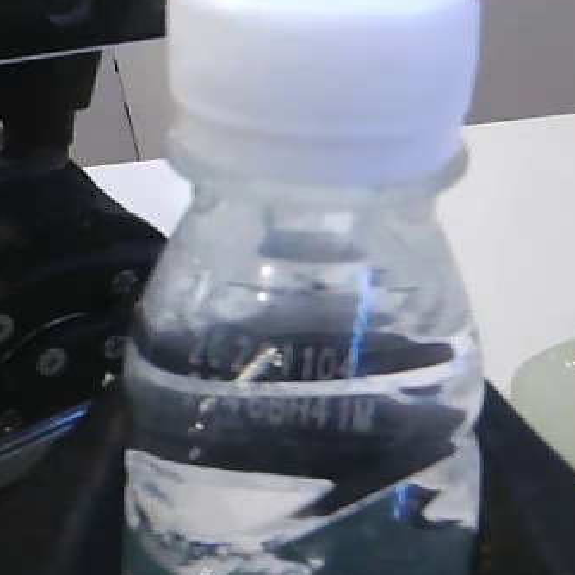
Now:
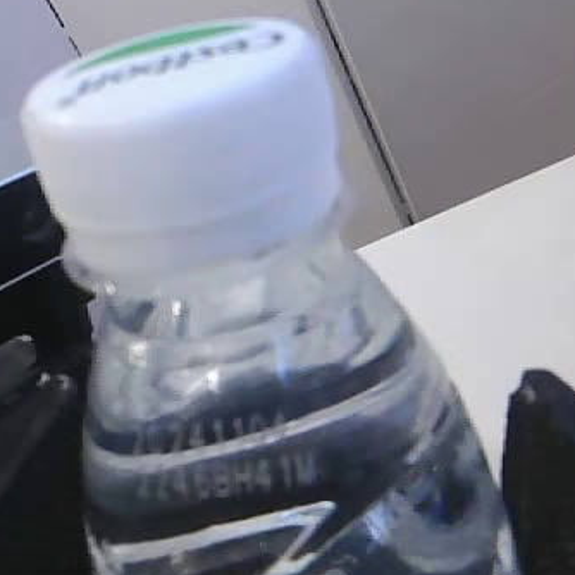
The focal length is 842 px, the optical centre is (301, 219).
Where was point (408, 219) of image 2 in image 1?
hidden
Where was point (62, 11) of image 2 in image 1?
out of view
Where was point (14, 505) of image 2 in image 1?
on the gripper
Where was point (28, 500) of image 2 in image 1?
on the gripper
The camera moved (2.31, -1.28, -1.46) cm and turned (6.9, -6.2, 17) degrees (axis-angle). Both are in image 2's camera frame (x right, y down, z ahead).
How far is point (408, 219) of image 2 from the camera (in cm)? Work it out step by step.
Same point in image 1: hidden, so can't triangulate
Depth by eye ≈ 147.0 cm
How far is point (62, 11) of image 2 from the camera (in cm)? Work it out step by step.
Same point in image 1: out of view, so can't triangulate
Depth by eye ≈ 126.0 cm
